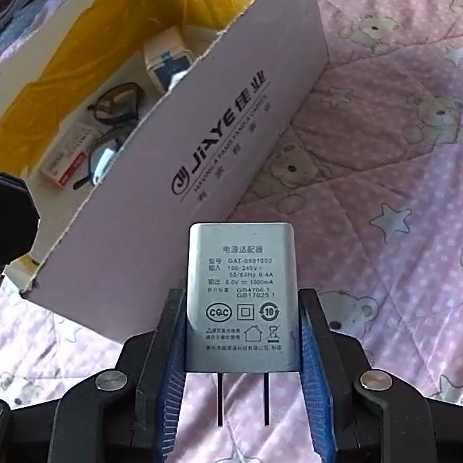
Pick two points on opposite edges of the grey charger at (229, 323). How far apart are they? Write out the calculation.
Physical size ≈ 2.9 cm
Edge pixels: (187, 323), (298, 323)
Apparent size = 298 − 187 = 111 px
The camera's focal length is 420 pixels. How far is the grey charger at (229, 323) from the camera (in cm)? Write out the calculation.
Distance from the camera = focal length × physical size ÷ apparent size = 420 × 2.9 ÷ 111 = 11.0 cm
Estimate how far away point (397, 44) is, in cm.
36.3
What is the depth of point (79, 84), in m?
0.414
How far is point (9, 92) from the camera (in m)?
0.351
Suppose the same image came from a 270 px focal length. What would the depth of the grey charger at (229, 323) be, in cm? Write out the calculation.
Distance from the camera = focal length × physical size ÷ apparent size = 270 × 2.9 ÷ 111 = 7.1 cm
